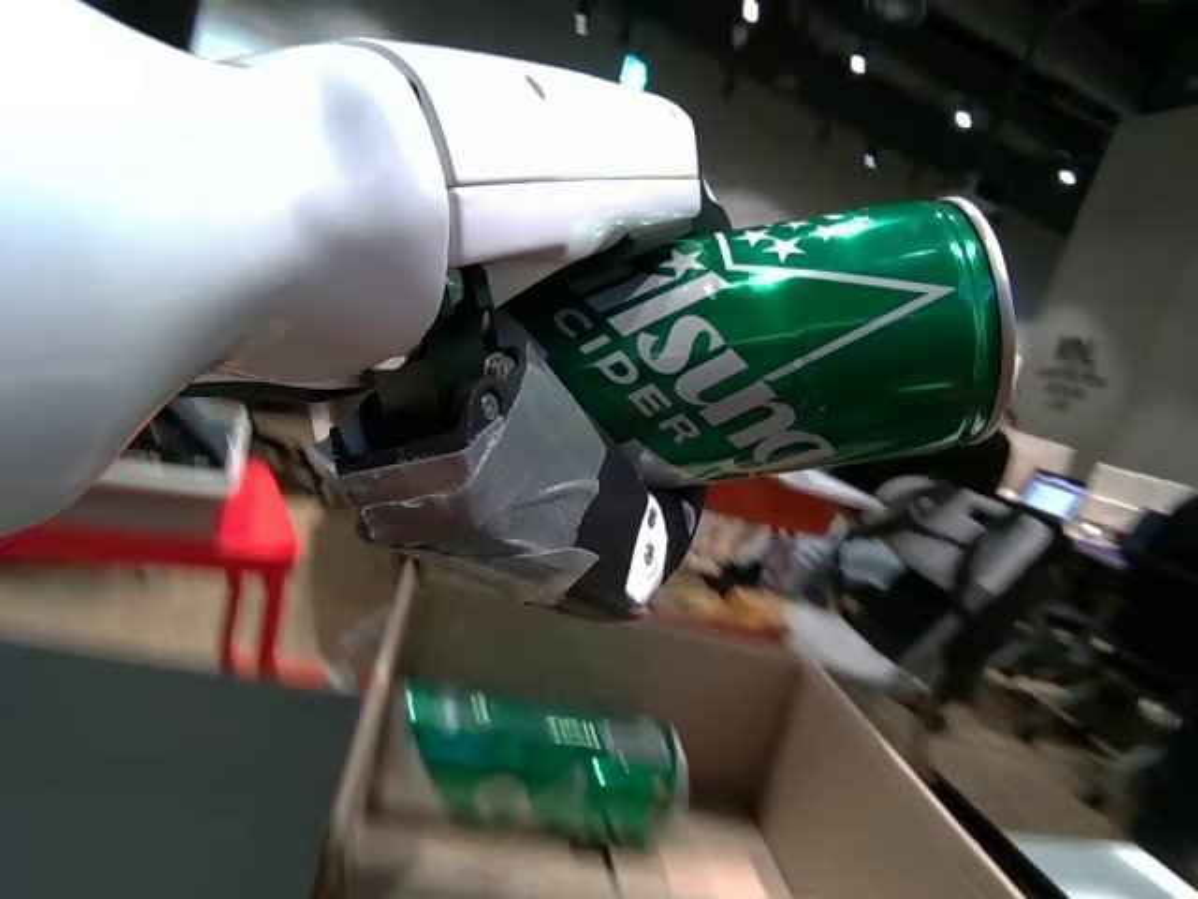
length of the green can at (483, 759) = 5 inches
